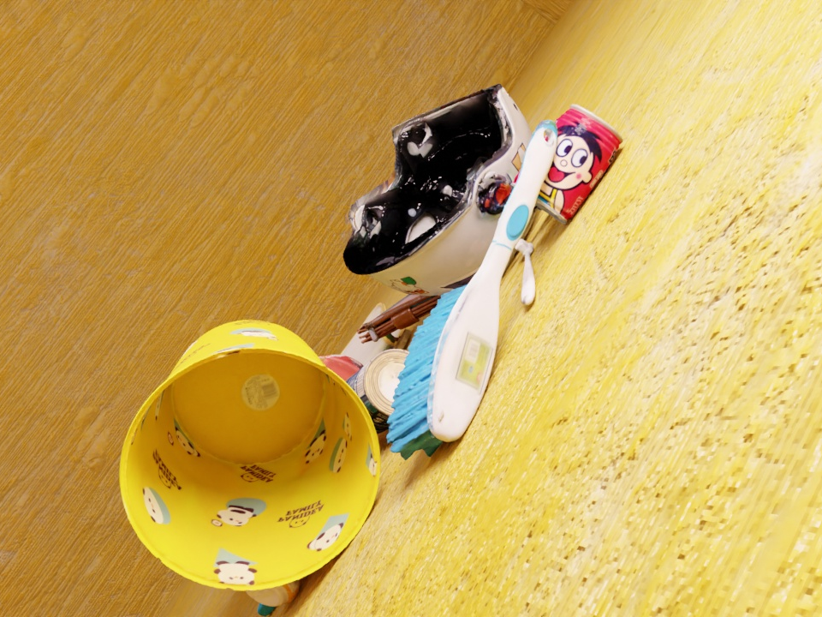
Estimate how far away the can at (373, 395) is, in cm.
86.5
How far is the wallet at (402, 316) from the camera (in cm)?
105.0
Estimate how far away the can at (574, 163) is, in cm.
73.9
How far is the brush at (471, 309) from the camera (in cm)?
68.1
